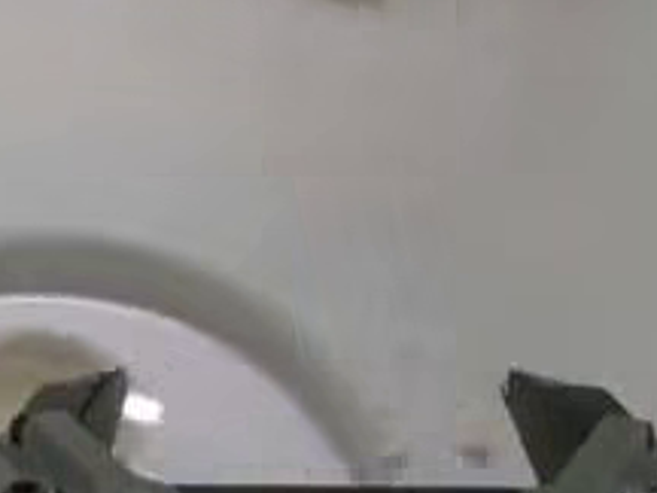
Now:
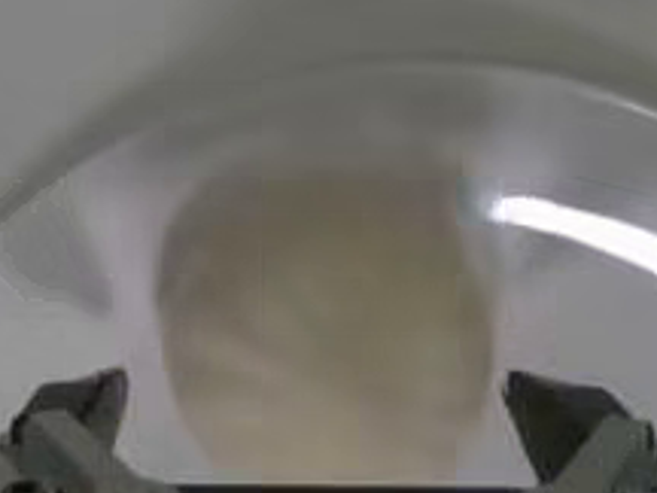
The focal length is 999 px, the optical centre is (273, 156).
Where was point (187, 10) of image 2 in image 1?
[22, 212]
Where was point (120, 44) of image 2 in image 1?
out of view
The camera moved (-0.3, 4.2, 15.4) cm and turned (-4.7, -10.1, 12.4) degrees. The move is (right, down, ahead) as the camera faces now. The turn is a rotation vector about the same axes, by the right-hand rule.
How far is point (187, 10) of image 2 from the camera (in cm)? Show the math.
In image 1: (22, 212)
Lens distortion: small
Corrected for the turn = (22, 212) rotated by (4.7, 10.1, -12.4) degrees = (211, 162)
Parallax in y = 162 - 10 = 152 px
Pixels from centre = 162 - 156 = 6 px
Depth = (focal length * move down - pixels from centre * move ahead) / parallax = (999 * 4.2 - 6 * 15.4) / 152 = (4195.8 - 92.4) / 152 = 4103.4 / 152 = 27.0 cm
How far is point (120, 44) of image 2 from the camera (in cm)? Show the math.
In image 1: out of view, so can't triangulate
Estimated depth ~ 26.8 cm
